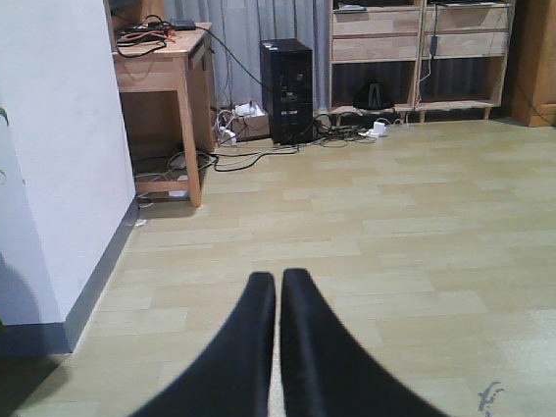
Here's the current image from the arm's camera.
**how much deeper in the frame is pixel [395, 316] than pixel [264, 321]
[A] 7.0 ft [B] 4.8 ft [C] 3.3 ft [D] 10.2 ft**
[B] 4.8 ft

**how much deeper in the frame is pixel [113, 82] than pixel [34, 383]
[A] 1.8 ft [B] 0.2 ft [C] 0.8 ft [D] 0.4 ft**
[A] 1.8 ft

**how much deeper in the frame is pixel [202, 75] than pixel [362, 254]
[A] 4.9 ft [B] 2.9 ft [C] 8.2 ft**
[B] 2.9 ft

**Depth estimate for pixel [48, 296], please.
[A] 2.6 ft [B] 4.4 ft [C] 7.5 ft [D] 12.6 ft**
[B] 4.4 ft

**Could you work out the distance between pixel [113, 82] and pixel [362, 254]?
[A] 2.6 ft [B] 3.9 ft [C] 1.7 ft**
[B] 3.9 ft

